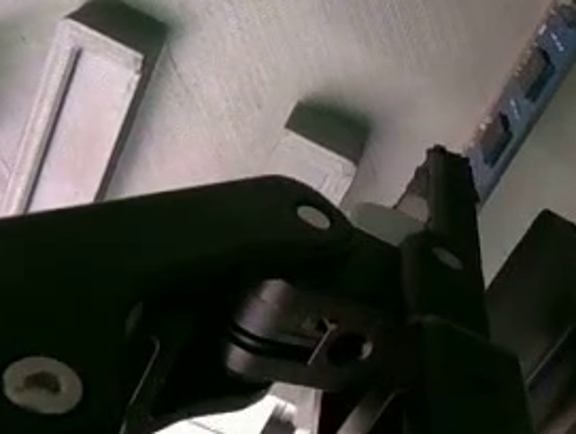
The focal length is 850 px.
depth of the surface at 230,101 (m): 0.189
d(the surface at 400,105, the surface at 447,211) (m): 0.053
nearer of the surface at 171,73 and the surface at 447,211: surface at 447,211
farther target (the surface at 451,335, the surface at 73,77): surface at 73,77
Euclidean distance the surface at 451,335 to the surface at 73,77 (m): 0.112
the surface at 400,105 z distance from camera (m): 0.182
